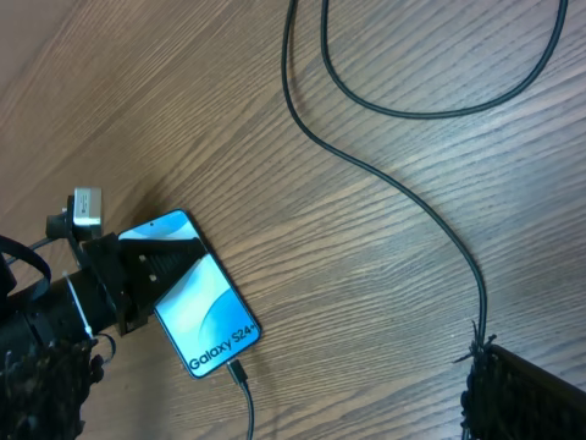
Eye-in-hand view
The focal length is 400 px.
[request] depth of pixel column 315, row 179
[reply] 0.358 metres
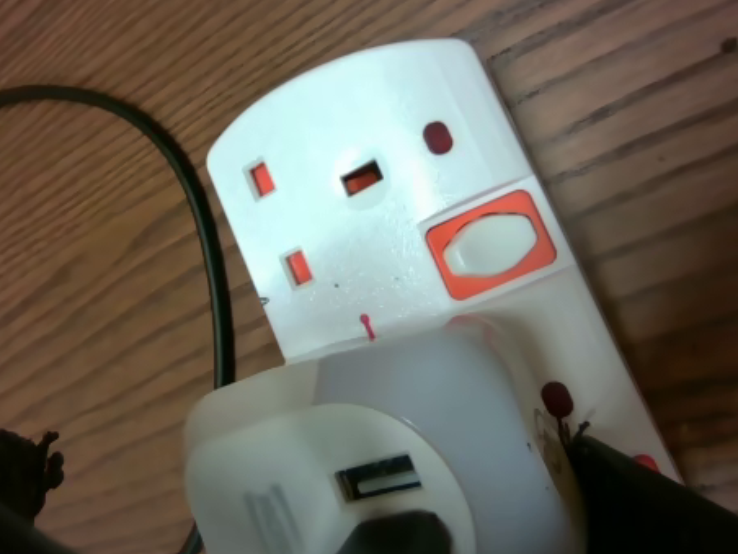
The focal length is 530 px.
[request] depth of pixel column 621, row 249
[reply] 0.121 metres
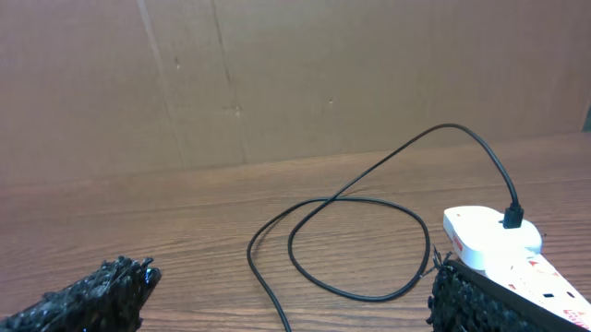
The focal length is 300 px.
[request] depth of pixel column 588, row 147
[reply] 0.510 metres
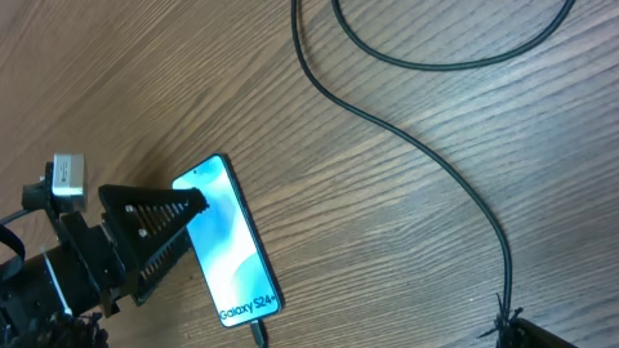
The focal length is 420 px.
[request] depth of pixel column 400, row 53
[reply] 0.326 metres
